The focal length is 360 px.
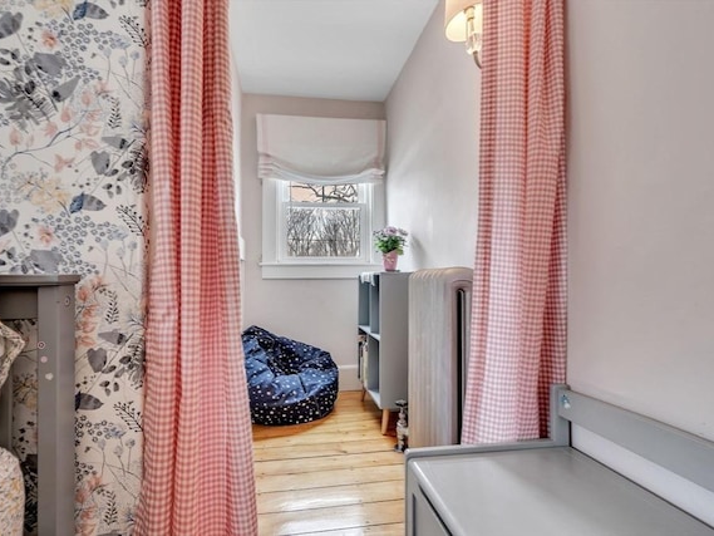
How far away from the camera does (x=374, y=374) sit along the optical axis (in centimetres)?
235

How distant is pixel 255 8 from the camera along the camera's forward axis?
6.23 feet

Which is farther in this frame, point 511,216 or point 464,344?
point 464,344

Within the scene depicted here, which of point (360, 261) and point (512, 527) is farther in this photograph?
point (360, 261)

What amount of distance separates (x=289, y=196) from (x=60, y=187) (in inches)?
85.3

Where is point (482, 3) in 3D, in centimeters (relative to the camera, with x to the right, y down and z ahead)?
(36, -76, 106)

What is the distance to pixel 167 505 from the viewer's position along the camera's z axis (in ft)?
2.56

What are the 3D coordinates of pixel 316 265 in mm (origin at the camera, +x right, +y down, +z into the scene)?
(-328, -20, 2897)

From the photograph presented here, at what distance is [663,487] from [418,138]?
195 centimetres

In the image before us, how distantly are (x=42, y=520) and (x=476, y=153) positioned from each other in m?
1.67

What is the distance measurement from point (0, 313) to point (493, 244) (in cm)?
111

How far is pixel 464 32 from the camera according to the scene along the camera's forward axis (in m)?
1.25

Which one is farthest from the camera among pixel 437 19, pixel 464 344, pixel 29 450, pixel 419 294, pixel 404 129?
pixel 404 129

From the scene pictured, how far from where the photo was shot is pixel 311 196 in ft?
9.79

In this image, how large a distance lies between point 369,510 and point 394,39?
2.44m

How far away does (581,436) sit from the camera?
889mm

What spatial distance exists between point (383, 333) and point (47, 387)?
1.58 m

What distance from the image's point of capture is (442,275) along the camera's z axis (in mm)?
1355

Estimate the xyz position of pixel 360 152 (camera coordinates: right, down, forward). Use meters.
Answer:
(0.02, -0.93, 2.90)

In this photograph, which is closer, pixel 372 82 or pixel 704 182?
pixel 704 182

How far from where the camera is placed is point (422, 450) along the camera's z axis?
832mm

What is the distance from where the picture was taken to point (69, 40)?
0.81m

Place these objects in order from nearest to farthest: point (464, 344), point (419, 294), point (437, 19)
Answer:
1. point (464, 344)
2. point (419, 294)
3. point (437, 19)
